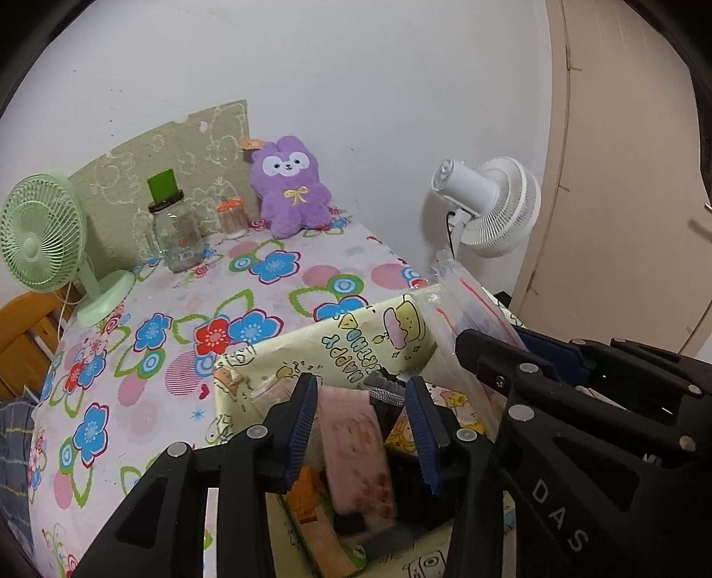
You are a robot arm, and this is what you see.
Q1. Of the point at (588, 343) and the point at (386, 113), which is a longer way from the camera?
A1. the point at (386, 113)

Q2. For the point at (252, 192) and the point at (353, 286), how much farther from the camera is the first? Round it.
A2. approximately 7 inches

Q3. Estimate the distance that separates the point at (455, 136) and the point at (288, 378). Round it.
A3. approximately 31 inches

